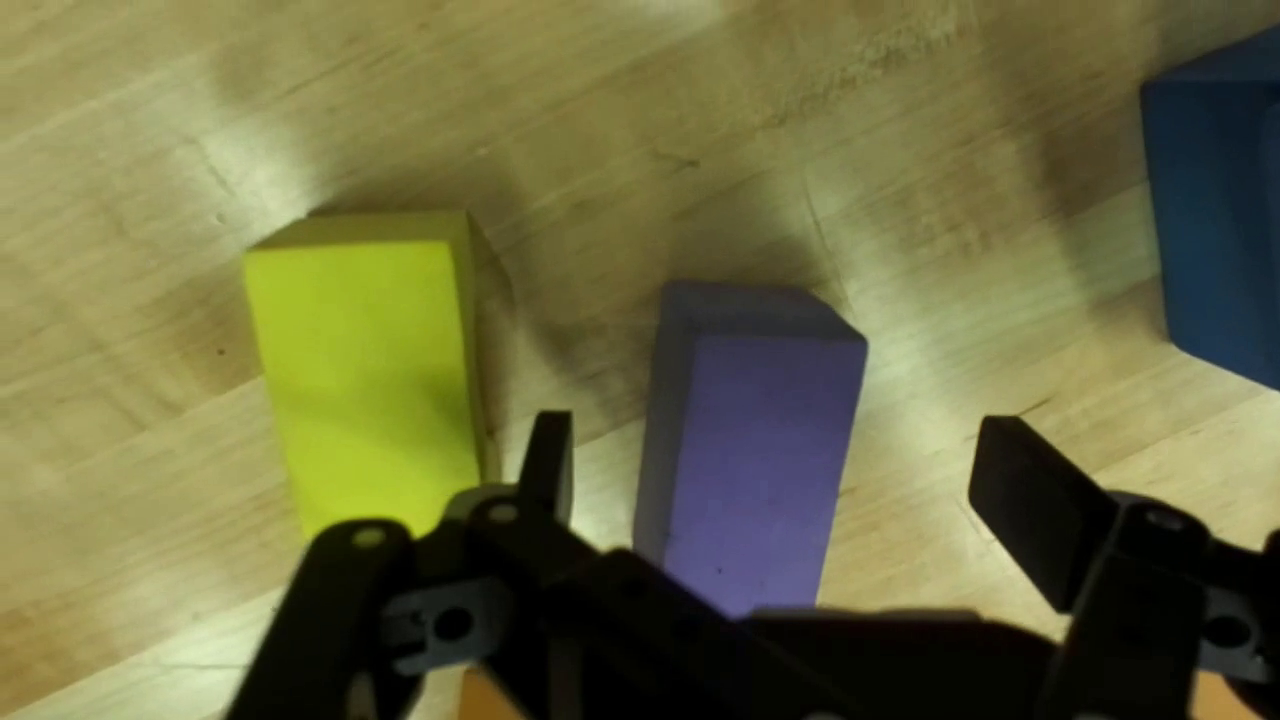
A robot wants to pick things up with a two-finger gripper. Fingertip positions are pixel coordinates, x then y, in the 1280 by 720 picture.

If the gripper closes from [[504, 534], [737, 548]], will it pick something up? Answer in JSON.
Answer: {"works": false, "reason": "finger_hits_object"}

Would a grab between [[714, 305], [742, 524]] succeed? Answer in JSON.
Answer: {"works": false, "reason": "too_narrow"}

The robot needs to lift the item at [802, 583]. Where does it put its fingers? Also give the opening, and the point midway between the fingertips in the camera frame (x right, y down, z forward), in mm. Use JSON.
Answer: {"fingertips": [[572, 426], [877, 401]], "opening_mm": 77, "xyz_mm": [22, 13, 182]}

